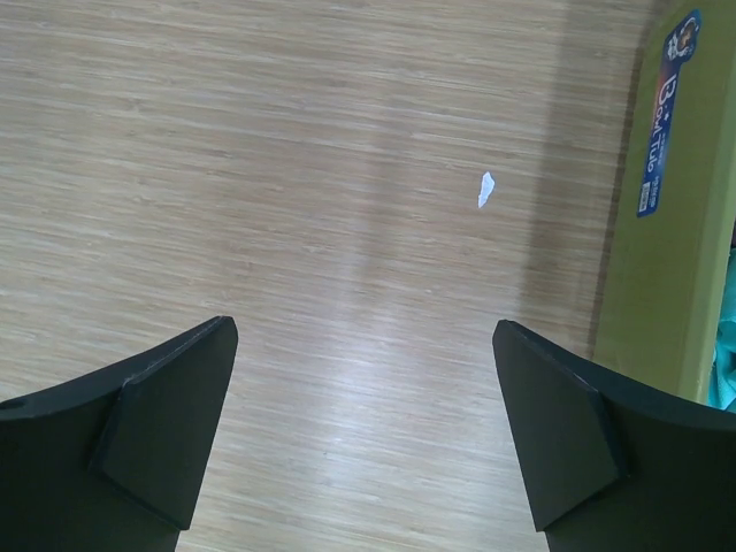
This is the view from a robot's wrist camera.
**Estimate how far the surface at <382, 238> lies from the surface at <284, 384> in the physical scene. (Unit: millimeters) Leave out the unit.**
148

**What's the depth to the surface at <385, 490> in millimeters? Leave out the unit.**
372

**Find the distance between the surface at <602, 263> and the camera. (Unit: millimeters) Leave out the unit.**
358

**How much distance separates the camera from the surface at <512, 148> in millimeters? Leave out the unit.**
364

**Need depth of the surface at <382, 238> from the camera. (Unit: millimeters) Leave out the unit.**
373

**Compute the norm of the vector from the surface at <321, 321> to the surface at <342, 71>. (Unit: millimeters) Leave out the unit.**
210

**Please estimate how far the surface at <385, 490> lies from the surface at <602, 263>. (Unit: millimeters) Leave out the unit.**
256

